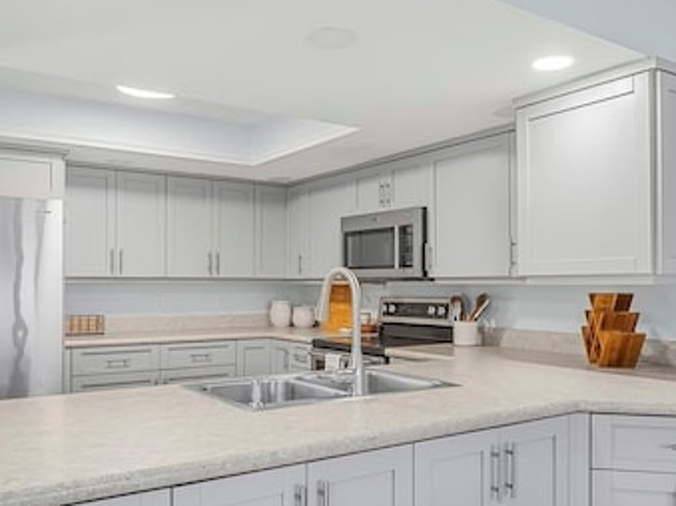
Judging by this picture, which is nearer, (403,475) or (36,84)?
(403,475)

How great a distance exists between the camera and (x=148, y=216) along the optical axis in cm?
440

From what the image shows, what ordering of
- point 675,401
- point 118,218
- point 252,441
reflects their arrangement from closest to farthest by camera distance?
point 252,441, point 675,401, point 118,218

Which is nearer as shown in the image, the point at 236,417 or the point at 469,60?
the point at 236,417

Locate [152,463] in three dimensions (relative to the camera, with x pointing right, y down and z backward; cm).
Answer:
(-37, 42, -127)

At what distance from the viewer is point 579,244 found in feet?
8.66

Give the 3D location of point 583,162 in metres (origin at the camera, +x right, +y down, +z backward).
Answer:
(0.96, -0.35, -2.65)

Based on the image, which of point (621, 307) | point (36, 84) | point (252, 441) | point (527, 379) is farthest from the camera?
point (36, 84)

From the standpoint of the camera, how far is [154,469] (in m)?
1.24

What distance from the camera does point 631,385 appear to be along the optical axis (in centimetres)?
228

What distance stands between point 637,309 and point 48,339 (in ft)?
9.57

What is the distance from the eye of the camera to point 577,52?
7.79ft

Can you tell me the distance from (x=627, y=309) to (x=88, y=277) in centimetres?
309

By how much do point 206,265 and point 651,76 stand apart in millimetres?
3077

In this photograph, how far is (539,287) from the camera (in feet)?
11.3

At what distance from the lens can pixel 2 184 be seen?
12.0 ft

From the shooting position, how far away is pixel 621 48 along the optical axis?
2.35 meters

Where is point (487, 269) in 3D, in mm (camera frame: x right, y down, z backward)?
(759, 93, -3373)

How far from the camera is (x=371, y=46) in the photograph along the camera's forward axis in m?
2.28

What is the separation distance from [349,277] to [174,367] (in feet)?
6.95

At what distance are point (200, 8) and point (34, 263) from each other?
6.65ft

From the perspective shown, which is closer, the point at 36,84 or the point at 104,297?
the point at 36,84

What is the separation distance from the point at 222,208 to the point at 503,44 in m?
2.86
